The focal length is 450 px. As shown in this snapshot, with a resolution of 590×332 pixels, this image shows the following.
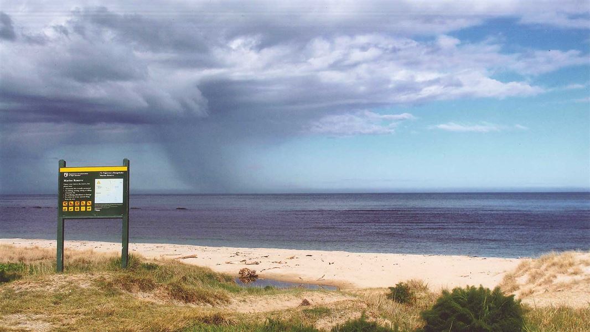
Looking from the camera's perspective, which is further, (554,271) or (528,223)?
(528,223)

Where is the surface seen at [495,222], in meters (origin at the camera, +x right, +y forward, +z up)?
(24.88, 55.47, -6.99)

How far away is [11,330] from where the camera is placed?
6805 mm

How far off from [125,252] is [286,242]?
22.7 metres

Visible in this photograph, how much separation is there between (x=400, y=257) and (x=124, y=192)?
49.8ft

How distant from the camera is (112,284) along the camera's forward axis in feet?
32.5

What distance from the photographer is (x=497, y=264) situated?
1925 centimetres

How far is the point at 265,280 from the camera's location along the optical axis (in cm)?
1680

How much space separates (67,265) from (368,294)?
839 centimetres

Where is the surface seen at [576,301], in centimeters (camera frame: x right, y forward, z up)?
(647, 1026, -312)

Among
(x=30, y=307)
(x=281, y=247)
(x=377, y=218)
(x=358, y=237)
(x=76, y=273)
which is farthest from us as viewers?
(x=377, y=218)

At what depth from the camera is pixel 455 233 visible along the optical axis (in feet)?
131

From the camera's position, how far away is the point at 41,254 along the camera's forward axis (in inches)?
652

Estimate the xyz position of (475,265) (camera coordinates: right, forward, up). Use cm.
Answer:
(782, 1931, -430)

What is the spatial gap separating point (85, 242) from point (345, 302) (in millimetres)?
25524

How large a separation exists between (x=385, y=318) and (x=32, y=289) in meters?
7.22

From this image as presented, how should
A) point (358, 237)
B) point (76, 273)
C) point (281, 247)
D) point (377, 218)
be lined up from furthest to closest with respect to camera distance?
point (377, 218)
point (358, 237)
point (281, 247)
point (76, 273)

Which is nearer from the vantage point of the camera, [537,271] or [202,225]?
[537,271]

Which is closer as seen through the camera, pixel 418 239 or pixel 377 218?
pixel 418 239

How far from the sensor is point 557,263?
13906 mm

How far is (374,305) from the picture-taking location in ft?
31.1

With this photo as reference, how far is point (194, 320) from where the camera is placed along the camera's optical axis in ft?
23.7

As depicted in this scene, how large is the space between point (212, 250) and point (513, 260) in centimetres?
1534
